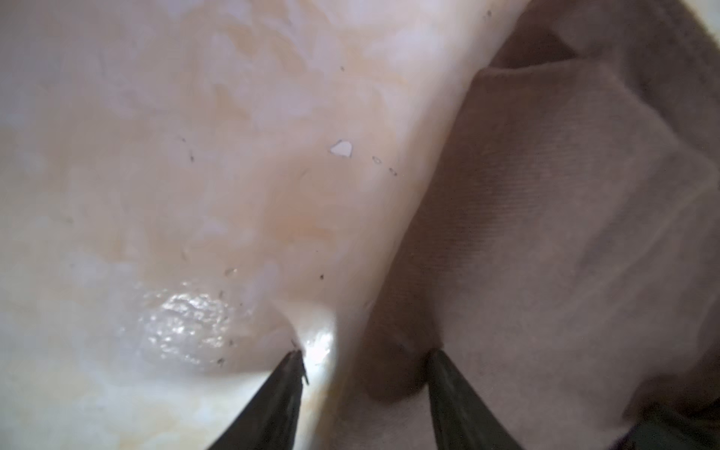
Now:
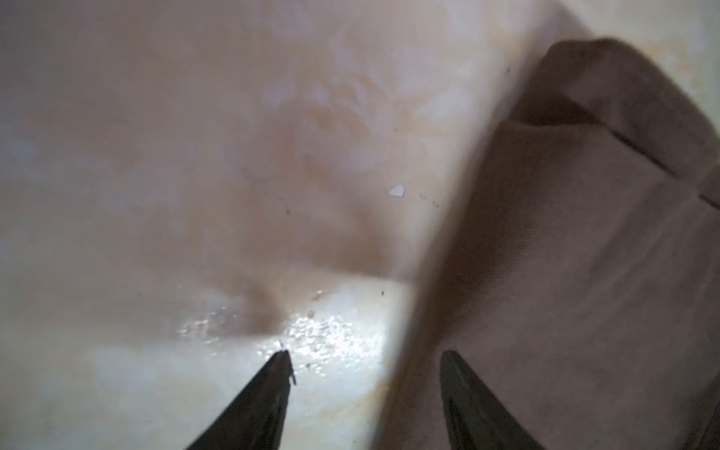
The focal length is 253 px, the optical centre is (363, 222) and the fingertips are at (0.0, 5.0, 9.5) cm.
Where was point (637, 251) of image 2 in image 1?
[637, 244]
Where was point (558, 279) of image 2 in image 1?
[537, 272]
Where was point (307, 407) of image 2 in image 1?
[220, 413]
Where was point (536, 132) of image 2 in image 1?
[517, 74]
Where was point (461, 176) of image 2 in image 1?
[425, 140]
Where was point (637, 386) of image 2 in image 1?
[628, 414]
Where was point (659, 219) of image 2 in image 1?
[668, 203]
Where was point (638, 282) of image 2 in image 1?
[636, 286]
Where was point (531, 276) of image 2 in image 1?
[501, 264]
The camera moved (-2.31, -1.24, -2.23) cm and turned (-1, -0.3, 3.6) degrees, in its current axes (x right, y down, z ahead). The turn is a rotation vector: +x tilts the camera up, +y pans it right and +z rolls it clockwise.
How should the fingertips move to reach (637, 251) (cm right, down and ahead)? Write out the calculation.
In image 1: (637, 244)
Lens distortion: small
Without the rotation = (637, 244) rotated by (1, 0.3, -3.6) degrees = (640, 222)
Parallax in y = 222 - 251 = -29 px
Pixels from centre = 222 - 222 = 0 px
Depth = (focal length · move down - pixels from centre · move ahead) / parallax = (253 · (-1.24) - 0 · (-2.23)) / (-29) = (-313.72 - 0) / (-29) = -313.72 / (-29) = 10.8 cm
Right of the camera = (x - centre x) · depth / focal length = (637 - 363) · 10.8 / 253 = 11.7 cm
Down from the camera = (y - centre y) · depth / focal length = (251 - 222) · 10.8 / 253 = 1.2 cm
From the fingertips = (right, down, depth) - fingertips = (11.7, 1.2, 10.8) - (0.0, 5.0, 9.5) = (11.7, -3.8, 1.3) cm
Is that point where the fingertips would close? no
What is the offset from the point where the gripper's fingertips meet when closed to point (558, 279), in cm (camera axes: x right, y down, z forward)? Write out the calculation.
In image 1: (537, 272)
Lens distortion: small
Without the rotation = (537, 272) rotated by (1, 0.3, -3.6) degrees = (541, 257)
Parallax in y = 257 - 279 = -22 px
Pixels from centre = 257 - 222 = 35 px
Depth = (focal length · move down - pixels from centre · move ahead) / parallax = (253 · (-1.24) - 35 · (-2.23)) / (-22) = (-313.72 - (-78.05)) / (-22) = -235.67 / (-22) = 10.7 cm
Right of the camera = (x - centre x) · depth / focal length = (558 - 363) · 10.7 / 253 = 8.2 cm
Down from the camera = (y - centre y) · depth / focal length = (279 - 222) · 10.7 / 253 = 2.4 cm
From the fingertips = (right, down, depth) - fingertips = (8.2, 2.4, 10.7) - (0.0, 5.0, 9.5) = (8.2, -2.6, 1.2) cm
Is that point where the fingertips would close? no
